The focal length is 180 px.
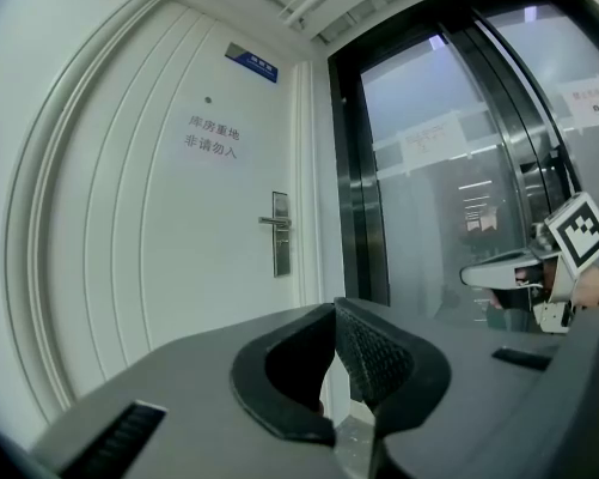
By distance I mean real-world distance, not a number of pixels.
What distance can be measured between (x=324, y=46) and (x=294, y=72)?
0.672 meters

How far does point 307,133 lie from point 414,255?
31.40 inches

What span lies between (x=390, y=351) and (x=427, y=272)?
861mm

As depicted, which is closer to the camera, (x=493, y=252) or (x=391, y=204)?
(x=493, y=252)

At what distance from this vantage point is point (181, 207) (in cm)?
51.0

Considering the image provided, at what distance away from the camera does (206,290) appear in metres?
0.550

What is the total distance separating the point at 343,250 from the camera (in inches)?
36.62

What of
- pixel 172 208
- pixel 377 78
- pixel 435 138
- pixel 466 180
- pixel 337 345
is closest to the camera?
pixel 337 345

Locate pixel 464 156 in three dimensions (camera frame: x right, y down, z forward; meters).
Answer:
(0.729, -0.357, 0.543)

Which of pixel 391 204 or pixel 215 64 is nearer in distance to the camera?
pixel 215 64

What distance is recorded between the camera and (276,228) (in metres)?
0.714

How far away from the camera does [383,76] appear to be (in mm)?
782

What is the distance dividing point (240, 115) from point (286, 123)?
0.775ft

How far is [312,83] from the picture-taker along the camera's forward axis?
2.684 ft

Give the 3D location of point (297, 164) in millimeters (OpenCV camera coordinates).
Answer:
(-17, -331, 760)

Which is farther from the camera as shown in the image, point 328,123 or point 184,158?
point 328,123

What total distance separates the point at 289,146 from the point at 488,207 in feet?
3.073

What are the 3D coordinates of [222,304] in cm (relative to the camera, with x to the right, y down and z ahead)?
(-25.2, 21.5, 57.9)

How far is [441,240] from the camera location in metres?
0.660

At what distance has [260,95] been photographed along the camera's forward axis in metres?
0.673

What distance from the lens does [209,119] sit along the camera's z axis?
548 mm

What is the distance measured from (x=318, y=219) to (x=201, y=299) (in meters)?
0.540

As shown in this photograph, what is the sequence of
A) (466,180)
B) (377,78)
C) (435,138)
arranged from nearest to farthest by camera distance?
(466,180)
(435,138)
(377,78)
